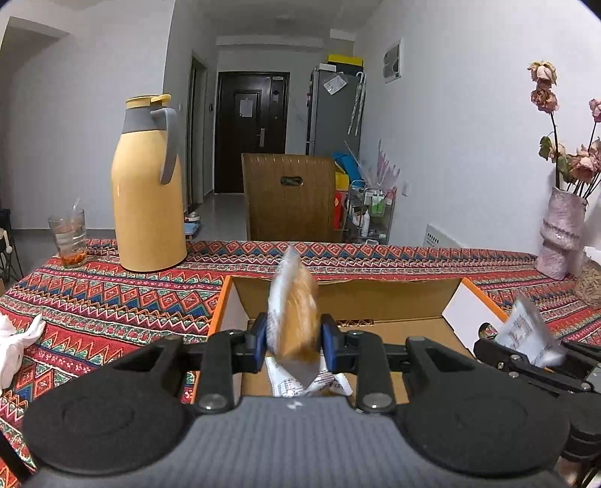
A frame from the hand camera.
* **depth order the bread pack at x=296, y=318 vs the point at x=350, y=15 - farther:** point at x=350, y=15
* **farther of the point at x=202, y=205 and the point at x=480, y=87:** point at x=202, y=205
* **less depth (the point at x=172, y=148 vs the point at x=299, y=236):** point at x=172, y=148
